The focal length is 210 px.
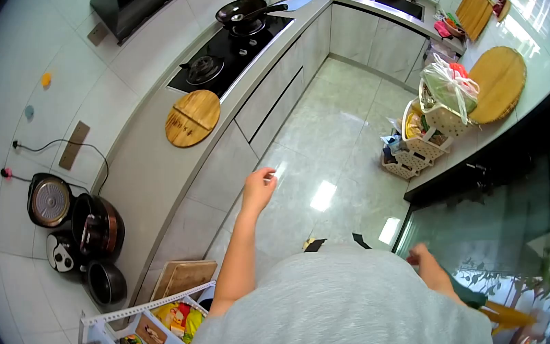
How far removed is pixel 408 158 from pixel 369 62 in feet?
3.31

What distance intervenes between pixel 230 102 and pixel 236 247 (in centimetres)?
70.0

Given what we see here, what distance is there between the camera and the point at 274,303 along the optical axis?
23.3 centimetres

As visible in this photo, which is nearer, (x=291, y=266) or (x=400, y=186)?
(x=291, y=266)

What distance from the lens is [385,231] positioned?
3.14m

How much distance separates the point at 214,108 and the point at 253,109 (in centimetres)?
26.6

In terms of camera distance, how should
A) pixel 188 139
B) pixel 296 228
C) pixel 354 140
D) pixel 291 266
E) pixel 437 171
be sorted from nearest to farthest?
pixel 291 266 → pixel 188 139 → pixel 437 171 → pixel 296 228 → pixel 354 140

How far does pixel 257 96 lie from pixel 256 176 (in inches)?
27.05

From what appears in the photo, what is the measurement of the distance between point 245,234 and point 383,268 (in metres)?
0.29

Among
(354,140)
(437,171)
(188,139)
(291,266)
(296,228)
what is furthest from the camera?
(354,140)

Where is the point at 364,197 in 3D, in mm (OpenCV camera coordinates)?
(649, 182, 1422)

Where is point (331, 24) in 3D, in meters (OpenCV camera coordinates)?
(0.479, -1.290, 1.465)

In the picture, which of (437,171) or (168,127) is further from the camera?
(437,171)

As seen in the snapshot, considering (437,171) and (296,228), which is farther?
(296,228)

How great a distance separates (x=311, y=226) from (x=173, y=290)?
1005 mm

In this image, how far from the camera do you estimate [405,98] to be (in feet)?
5.29

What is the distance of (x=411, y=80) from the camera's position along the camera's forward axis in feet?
4.78

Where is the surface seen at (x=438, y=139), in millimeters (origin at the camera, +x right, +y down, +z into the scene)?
(965, -195, 962)

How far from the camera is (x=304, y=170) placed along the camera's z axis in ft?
5.12

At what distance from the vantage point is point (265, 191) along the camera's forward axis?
50.6cm

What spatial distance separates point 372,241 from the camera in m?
1.40

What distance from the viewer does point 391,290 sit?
20.7 centimetres

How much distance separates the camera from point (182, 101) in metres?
0.93
